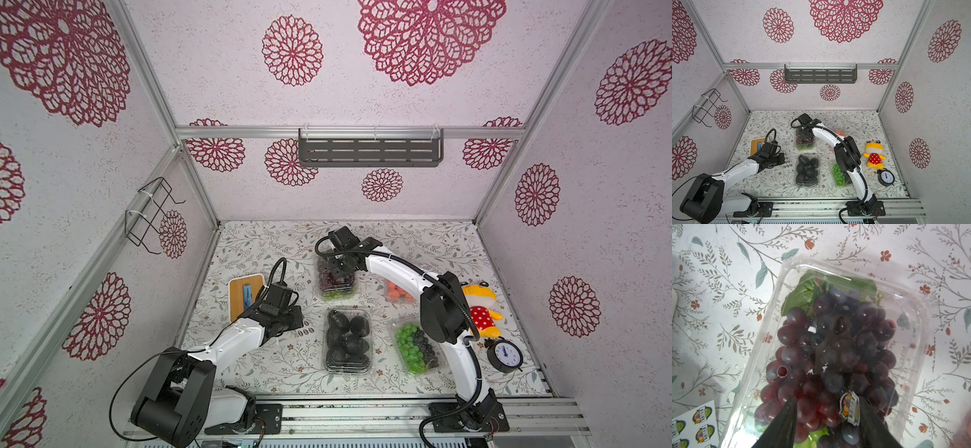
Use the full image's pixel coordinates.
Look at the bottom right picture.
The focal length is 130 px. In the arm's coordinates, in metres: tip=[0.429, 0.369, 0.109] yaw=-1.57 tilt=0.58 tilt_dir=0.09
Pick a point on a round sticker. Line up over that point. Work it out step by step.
Round sticker: at (849, 407)
Where the gripper would land: (828, 397)
Gap right in the picture ≈ 0.018 m
Gap up in the picture ≈ -0.006 m
Picture right, in the arm's axes = (cos(yaw), sin(yaw)) = (cos(-1.57), sin(-1.57)) = (0.001, -1.000)
Picture up, in the arm's axes = (-sin(yaw), cos(yaw)) = (1.000, 0.001)
Move = gap right × picture right + gap up × picture up = 0.018 × (0.001, -1.000) + (-0.006) × (1.000, 0.001) = (-0.006, -0.018) m
Target = tip + move = (0.429, 0.369) + (-0.006, -0.018) = (0.423, 0.351) m
Distance to move = √((-0.006)² + (-0.018)²) = 0.019 m
Lined up before the move (within 0.02 m)? 0.019 < 0.02, so yes
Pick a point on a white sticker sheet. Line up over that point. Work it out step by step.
White sticker sheet: at (687, 425)
Where the gripper would land: (828, 397)
Gap right in the picture ≈ -0.215 m
Gap up in the picture ≈ -0.068 m
Picture right, in the arm's axes = (cos(yaw), sin(yaw)) = (cos(-1.57), sin(-1.57)) = (0.001, -1.000)
Picture up, in the arm's axes = (-sin(yaw), cos(yaw)) = (1.000, 0.001)
Move = gap right × picture right + gap up × picture up = -0.215 × (0.001, -1.000) + (-0.068) × (1.000, 0.001) = (-0.068, 0.215) m
Target = tip + move = (0.429, 0.369) + (-0.068, 0.215) = (0.361, 0.584) m
Distance to move = √((-0.068)² + 0.215²) = 0.225 m
Lined up before the move (within 0.02 m)? 0.225 ≥ 0.02, so no
